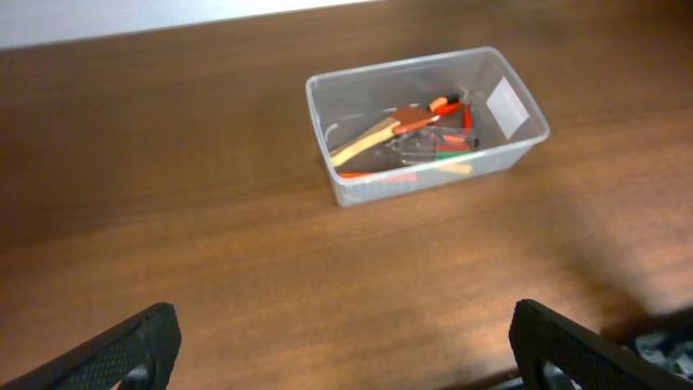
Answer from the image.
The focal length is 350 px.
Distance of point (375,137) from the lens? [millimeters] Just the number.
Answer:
544
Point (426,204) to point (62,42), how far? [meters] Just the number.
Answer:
0.737
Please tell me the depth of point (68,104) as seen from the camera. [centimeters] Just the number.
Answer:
59.4
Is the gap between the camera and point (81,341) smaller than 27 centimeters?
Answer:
No
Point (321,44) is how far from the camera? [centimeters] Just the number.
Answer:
68.5
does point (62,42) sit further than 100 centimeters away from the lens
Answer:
No
